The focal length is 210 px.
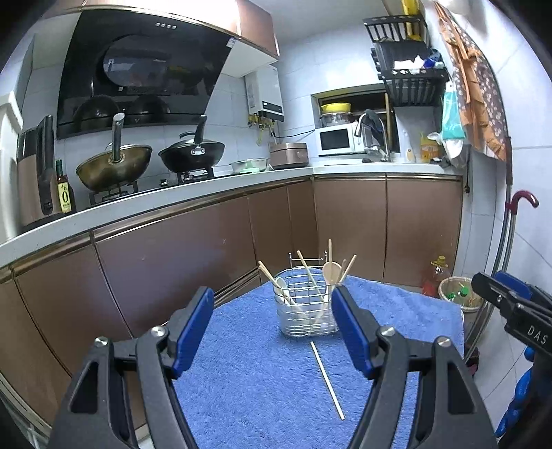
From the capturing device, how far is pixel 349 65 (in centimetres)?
128.6

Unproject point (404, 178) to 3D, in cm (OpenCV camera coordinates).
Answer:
(68.8, -28.5, 92.9)

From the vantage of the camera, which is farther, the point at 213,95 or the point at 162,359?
the point at 213,95

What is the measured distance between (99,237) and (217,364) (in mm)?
394

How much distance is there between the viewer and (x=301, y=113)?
1672mm

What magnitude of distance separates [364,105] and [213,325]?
1934mm

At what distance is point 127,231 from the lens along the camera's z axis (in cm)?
44.1

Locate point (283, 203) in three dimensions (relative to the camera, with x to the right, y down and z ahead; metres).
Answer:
(0.051, -0.137, 1.007)

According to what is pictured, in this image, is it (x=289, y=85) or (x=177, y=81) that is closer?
(x=177, y=81)

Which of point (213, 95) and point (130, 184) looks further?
point (213, 95)

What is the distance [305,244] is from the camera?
1.23m

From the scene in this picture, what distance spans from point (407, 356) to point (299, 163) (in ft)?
5.35

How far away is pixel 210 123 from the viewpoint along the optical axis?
1.26 meters

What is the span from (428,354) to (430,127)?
1.72 metres

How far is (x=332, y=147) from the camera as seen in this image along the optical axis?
161.0 centimetres

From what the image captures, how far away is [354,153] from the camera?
1510 millimetres

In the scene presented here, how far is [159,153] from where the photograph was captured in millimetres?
804

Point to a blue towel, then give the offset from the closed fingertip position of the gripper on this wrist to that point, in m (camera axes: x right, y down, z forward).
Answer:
(248, 373), offset (-0.045, 0.229, 0.201)

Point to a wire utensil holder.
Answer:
(307, 311)
